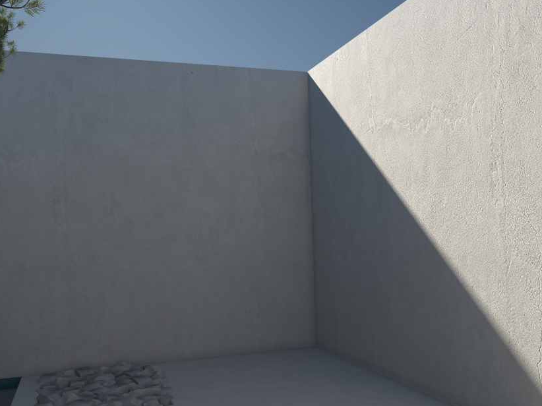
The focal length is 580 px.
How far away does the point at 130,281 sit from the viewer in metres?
5.25

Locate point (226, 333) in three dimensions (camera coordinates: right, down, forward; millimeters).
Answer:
(-423, 1245, 5497)

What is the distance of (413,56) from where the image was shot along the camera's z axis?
410cm

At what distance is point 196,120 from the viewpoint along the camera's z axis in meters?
5.54

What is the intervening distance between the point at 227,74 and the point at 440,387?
3.45 meters

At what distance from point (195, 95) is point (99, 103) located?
0.87 m

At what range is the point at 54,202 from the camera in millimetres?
5095

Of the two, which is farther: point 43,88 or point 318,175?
point 318,175

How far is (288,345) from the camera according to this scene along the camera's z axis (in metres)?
5.69

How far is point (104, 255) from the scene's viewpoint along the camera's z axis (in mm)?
5197

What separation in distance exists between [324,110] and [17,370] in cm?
355

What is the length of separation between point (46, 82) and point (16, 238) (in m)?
1.37

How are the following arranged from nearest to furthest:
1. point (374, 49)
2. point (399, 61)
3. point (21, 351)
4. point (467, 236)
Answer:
point (467, 236)
point (399, 61)
point (374, 49)
point (21, 351)

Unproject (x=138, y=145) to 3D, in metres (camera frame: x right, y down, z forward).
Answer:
(-1.19, -0.52, 5.35)

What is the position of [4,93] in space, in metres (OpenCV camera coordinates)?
(-2.23, -0.91, 5.03)

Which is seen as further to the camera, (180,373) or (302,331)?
(302,331)

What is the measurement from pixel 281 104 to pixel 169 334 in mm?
2460

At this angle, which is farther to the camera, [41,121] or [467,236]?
[41,121]

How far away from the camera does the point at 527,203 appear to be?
3.05m

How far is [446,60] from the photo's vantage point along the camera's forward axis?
3.74m

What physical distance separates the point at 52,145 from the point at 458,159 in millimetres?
3406

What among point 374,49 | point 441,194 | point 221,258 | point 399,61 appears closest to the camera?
point 441,194

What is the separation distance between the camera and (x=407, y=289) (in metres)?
4.16
